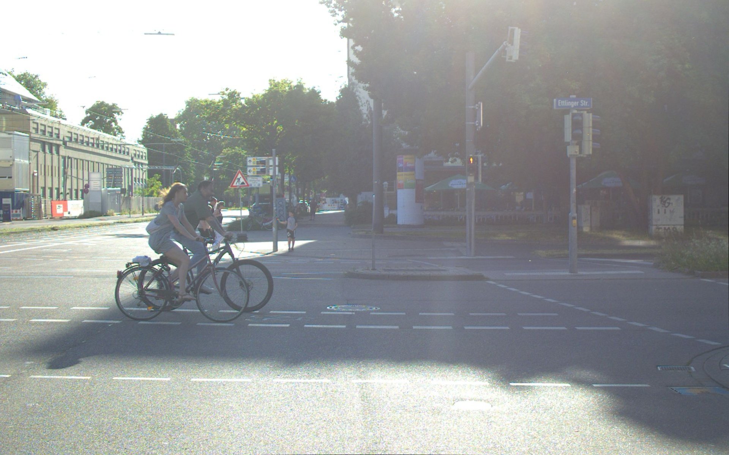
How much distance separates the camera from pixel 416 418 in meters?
9.64

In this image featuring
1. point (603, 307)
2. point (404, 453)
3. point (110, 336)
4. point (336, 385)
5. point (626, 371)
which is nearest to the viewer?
point (404, 453)

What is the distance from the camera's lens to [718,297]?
2071 cm

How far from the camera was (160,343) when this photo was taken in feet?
47.0

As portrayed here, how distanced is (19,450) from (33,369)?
13.1ft

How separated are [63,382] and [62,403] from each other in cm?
110

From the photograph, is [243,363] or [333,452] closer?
[333,452]

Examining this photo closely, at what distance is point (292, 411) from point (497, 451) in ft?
6.34

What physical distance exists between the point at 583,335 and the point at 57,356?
637 centimetres

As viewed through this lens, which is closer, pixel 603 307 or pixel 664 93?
pixel 603 307

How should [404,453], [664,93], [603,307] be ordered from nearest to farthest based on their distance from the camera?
[404,453]
[603,307]
[664,93]

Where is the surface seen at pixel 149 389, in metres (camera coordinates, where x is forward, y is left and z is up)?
(10.85, 1.77, -1.38)

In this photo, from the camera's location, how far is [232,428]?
9.05 meters

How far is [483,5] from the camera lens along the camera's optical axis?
46420mm

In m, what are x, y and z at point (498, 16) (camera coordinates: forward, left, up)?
(44.23, -4.65, 6.97)

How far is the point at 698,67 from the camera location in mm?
42077

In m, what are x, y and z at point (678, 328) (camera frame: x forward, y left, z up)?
(16.54, -4.02, -1.34)

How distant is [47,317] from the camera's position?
55.9 ft

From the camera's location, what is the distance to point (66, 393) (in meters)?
10.5

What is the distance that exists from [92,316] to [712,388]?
28.7ft

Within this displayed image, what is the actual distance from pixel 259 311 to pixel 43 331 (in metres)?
3.92

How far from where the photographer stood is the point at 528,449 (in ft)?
27.9

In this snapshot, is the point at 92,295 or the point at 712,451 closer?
the point at 712,451
